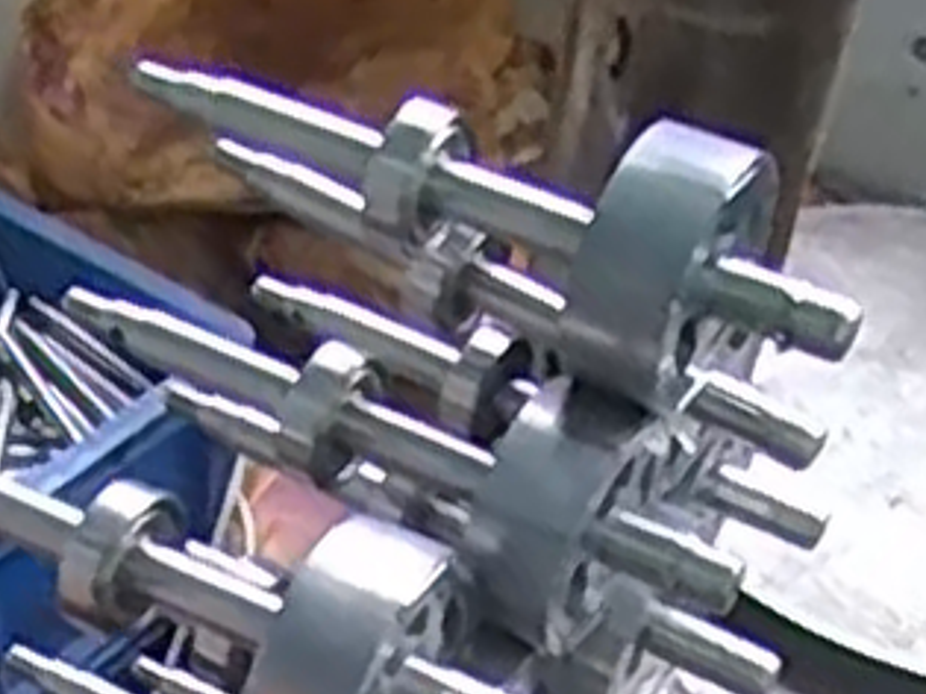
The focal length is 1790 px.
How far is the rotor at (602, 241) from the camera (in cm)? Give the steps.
Edges: (133, 72), (857, 332)
Actual size ≈ 15.4 cm
Apparent size = sqrt((857 - 133)^2 + (332 - 72)^2) = 769 px
Depth = focal length * actual size / apparent size = 1790 * 15.4 / 769 = 35.8 cm
